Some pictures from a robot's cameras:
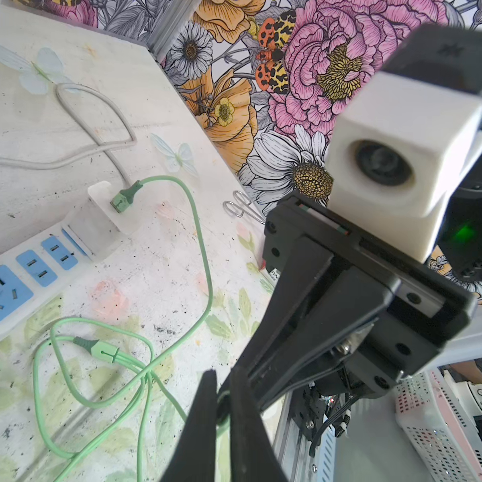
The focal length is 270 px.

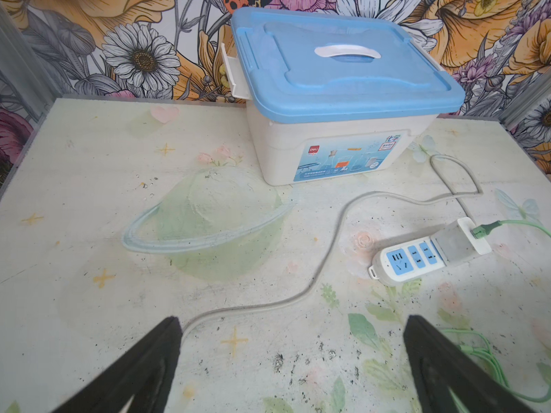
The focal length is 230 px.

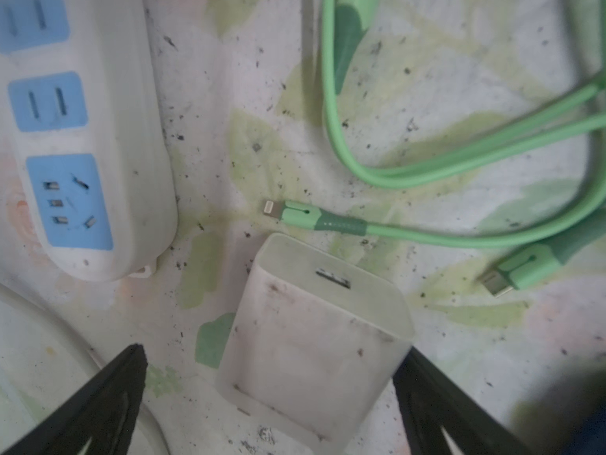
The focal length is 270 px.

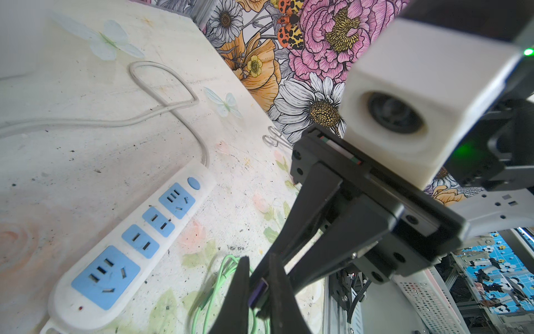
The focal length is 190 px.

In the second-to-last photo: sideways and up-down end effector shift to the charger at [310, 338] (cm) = right: 1.2, up: 1.7
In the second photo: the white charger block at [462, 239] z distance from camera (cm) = 34.5
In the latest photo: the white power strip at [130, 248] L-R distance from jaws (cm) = left: 12.3
